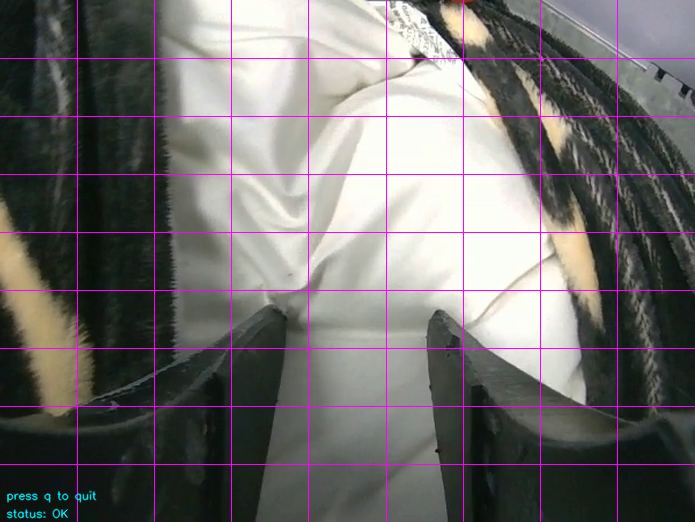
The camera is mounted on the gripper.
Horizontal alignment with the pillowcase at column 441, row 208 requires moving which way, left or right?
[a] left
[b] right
[b] right
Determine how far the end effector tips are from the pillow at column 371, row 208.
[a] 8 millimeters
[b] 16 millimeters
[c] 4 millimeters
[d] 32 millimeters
[d] 32 millimeters
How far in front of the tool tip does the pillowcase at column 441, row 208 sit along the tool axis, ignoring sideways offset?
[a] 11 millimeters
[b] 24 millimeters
[b] 24 millimeters
